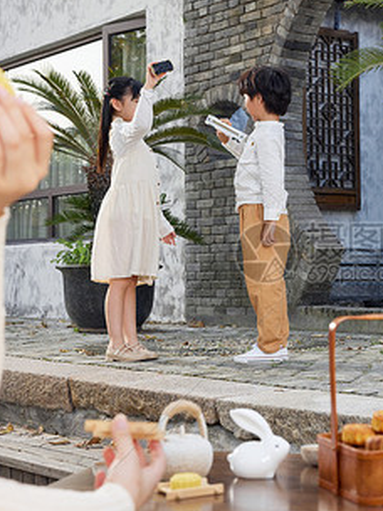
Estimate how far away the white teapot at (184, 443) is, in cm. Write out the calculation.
Edge pixels: (180, 399), (190, 473)
Real size ≈ 16.0 cm
Size in the image = √((190 - 180)² + (473 - 399)²) = 75 px
Focal length ≈ 940 px
Distance = focal length × real size / size in the image = 940 × 16.0 / 75 = 200.5 cm
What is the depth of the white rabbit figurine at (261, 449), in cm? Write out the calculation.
Edge pixels: (253, 409), (253, 479)
Real size ≈ 15.3 cm
Size in the image = 479 - 409 = 70 px
Distance = focal length × real size / size in the image = 940 × 15.3 / 70 = 205.5 cm
